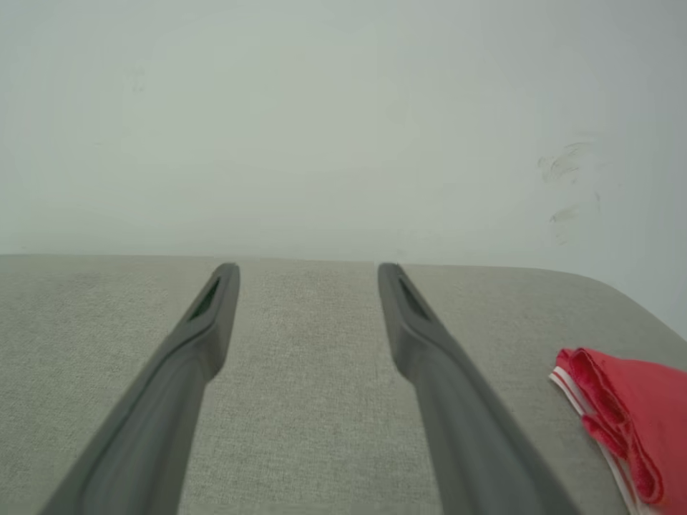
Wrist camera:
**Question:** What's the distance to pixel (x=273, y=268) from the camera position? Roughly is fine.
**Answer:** approx. 48 centimetres

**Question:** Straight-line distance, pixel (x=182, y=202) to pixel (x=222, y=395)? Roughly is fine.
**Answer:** approx. 50 centimetres

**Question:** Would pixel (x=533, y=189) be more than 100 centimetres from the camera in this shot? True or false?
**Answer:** false

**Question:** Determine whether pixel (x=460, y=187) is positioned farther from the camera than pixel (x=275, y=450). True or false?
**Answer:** true

